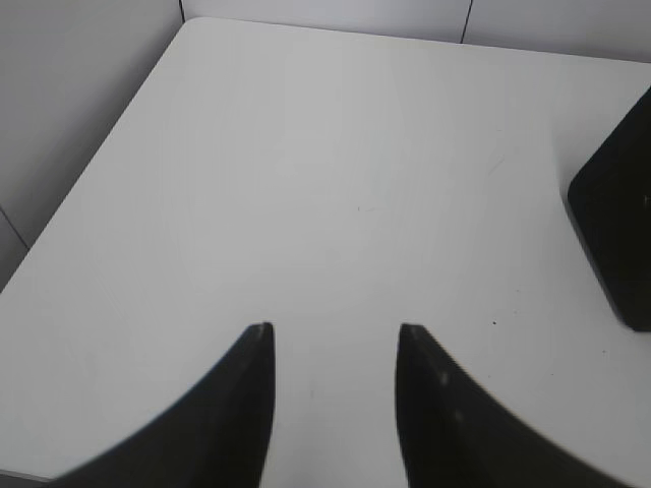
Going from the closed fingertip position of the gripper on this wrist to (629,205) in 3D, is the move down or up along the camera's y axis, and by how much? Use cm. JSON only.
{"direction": "up", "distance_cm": 5.1}

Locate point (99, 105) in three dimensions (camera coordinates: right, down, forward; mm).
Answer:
(-242, -132, 531)

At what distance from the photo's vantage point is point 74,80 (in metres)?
0.490

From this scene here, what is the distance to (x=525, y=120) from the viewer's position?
55.2 centimetres

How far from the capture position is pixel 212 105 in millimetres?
546

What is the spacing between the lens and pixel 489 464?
0.216 ft

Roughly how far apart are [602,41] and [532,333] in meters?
0.474

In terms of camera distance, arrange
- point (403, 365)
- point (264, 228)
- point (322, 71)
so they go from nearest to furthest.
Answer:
point (403, 365) → point (264, 228) → point (322, 71)

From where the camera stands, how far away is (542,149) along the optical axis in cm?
51.8

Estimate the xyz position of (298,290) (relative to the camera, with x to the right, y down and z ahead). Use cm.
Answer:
(-2.3, 4.7, 38.4)

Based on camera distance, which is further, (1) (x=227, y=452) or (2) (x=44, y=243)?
(2) (x=44, y=243)

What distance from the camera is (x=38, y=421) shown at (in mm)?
309

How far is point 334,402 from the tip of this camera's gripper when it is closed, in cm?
22.0

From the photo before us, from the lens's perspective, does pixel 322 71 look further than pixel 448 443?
Yes

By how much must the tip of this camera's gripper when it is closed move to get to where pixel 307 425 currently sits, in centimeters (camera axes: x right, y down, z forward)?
(-1.5, 9.0, 19.4)

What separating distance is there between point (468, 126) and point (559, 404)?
30.6 cm

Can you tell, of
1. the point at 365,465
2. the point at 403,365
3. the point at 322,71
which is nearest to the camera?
the point at 403,365

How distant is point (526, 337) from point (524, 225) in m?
0.116

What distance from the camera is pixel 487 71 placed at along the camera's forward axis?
62.1 cm

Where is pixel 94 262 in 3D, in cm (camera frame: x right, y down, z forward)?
(-18.3, 2.6, 39.2)

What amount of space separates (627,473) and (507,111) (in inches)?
15.02

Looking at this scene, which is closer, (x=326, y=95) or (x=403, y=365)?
(x=403, y=365)

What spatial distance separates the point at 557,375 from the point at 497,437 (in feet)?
1.029

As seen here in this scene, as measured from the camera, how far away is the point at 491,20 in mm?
651

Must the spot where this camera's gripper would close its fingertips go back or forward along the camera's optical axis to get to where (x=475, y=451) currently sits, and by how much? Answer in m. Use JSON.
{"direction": "back", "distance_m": 0.051}

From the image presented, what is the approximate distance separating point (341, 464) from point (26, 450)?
0.611 feet

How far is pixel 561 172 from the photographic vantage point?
19.47 inches
